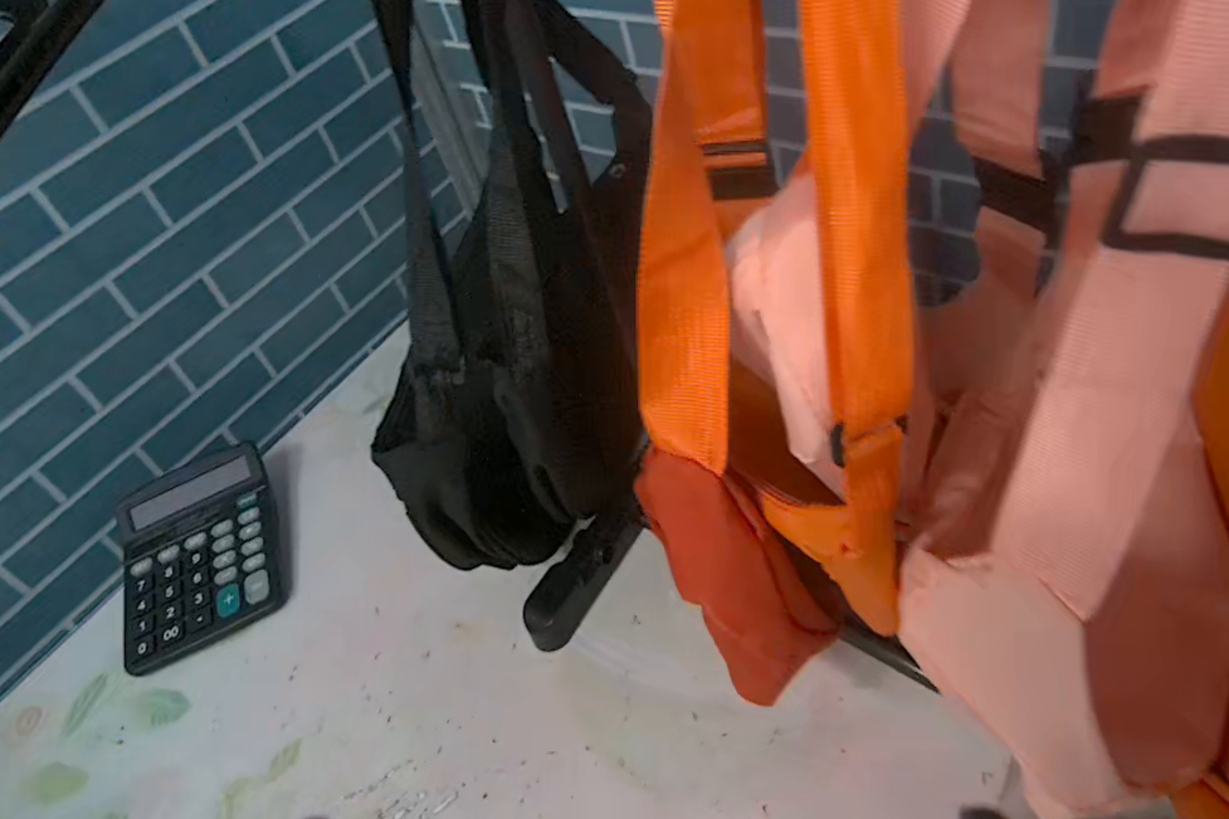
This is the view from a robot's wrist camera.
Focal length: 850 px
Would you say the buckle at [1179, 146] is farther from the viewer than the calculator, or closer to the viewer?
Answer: closer
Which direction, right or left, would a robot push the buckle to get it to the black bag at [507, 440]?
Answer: left
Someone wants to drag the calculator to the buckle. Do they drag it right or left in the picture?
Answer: right
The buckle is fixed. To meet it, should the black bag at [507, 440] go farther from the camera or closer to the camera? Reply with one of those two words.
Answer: closer
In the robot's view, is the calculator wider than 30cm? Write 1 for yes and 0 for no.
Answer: 0
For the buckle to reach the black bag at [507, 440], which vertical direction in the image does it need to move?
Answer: down
